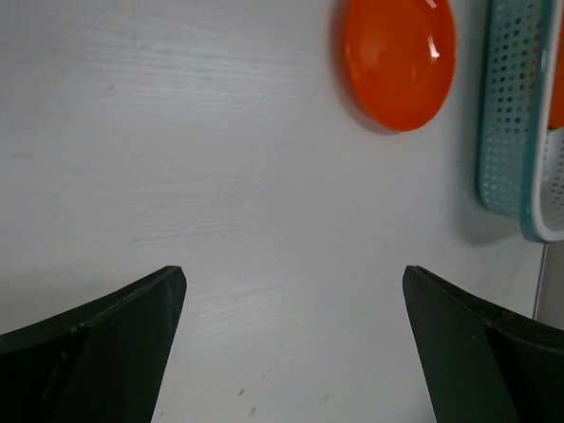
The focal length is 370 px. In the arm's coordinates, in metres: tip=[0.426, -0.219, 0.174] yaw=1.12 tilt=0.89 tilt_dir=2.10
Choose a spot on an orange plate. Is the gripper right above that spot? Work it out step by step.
Orange plate: at (400, 42)
Going straight down, the gripper lands at: (182, 223)
Gap right in the picture ≈ 0.207 m
Gap up in the picture ≈ 0.156 m
Picture right, in the arm's axes = (cos(yaw), sin(yaw)) = (cos(1.12), sin(1.12)) = (0.436, 0.900)
Picture up, in the arm's axes = (-sin(yaw), cos(yaw)) = (-0.900, 0.436)
Move = gap right × picture right + gap up × picture up = 0.207 × (0.436, 0.900) + 0.156 × (-0.900, 0.436) = (-0.050, 0.254) m
Goal = tip + move = (0.426, -0.219) + (-0.050, 0.254) = (0.376, 0.035) m
Length of the move = √((-0.050)² + 0.254²) = 0.259 m
Lined up (within 0.02 m)? 0.259 ≥ 0.02, so no
